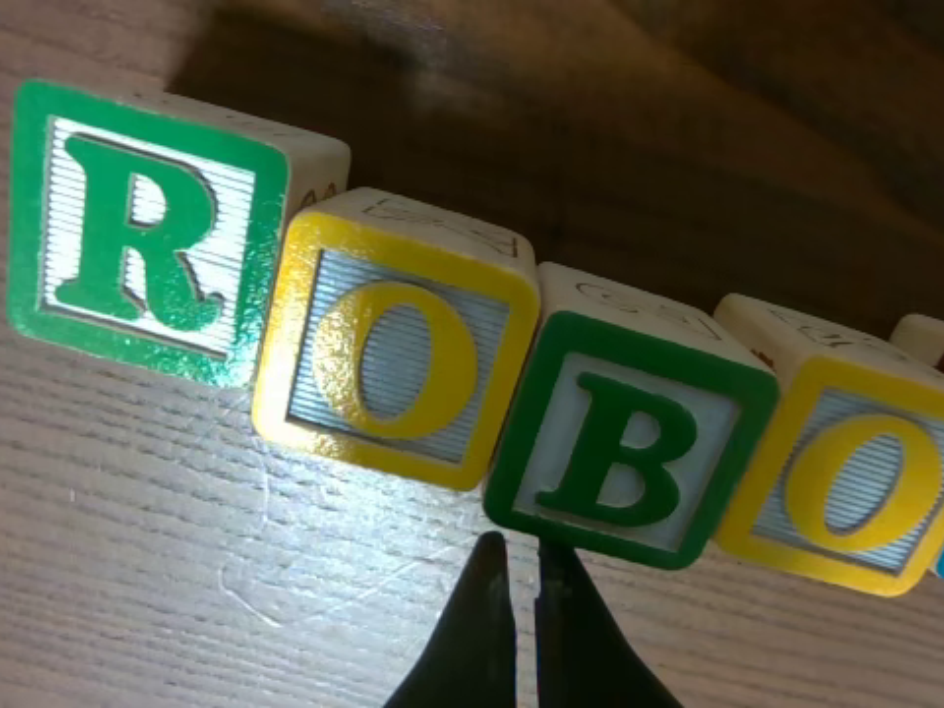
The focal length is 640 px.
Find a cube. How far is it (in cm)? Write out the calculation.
Position in the image: (406, 295)
Edges: (273, 303), (520, 367)
Size in pixels = √((520 - 273)² + (367 - 303)²) = 255 px
Real size ≈ 3.0 cm
Depth = focal length · real size / size in pixels = 640 · 3.0 / 255 = 7.5 cm
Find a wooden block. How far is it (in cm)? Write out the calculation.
Position in the image: (162, 179)
Edges: (12, 193), (275, 261)
Size in pixels = √((275 - 12)² + (261 - 193)²) = 272 px
Real size ≈ 3.0 cm
Depth = focal length · real size / size in pixels = 640 · 3.0 / 272 = 7.1 cm
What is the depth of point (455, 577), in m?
0.122
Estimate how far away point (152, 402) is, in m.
0.111
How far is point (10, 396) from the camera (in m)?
0.111
